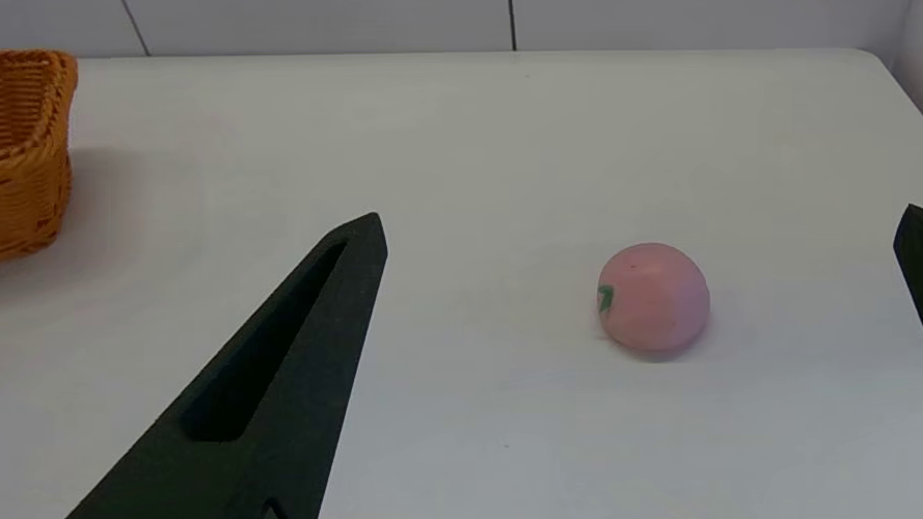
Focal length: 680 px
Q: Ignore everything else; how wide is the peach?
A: 2.7 inches
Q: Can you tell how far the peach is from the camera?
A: 15.4 inches
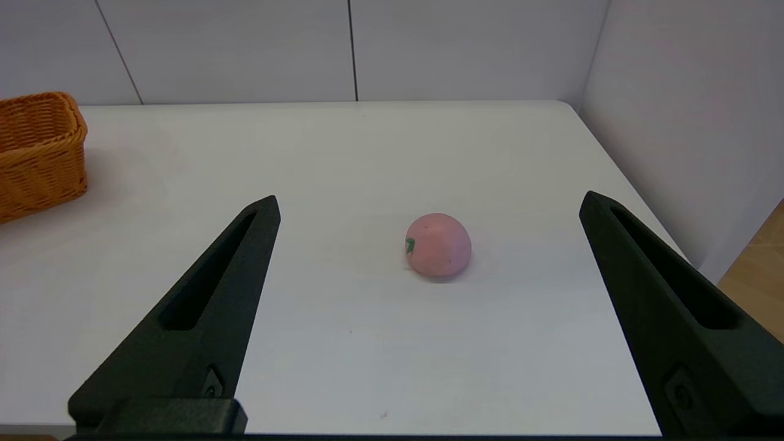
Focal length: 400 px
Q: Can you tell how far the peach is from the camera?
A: 15.4 inches
